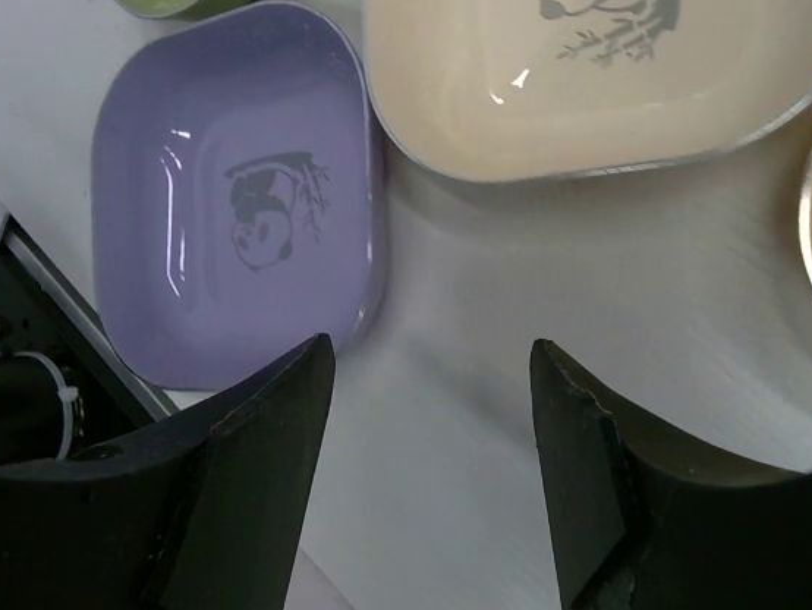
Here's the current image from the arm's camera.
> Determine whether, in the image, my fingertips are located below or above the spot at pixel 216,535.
above
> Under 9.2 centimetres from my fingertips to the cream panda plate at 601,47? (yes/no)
no
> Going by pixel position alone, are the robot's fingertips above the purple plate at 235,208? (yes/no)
no
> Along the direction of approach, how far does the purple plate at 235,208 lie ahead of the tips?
11.1 centimetres
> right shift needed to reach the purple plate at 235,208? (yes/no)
no
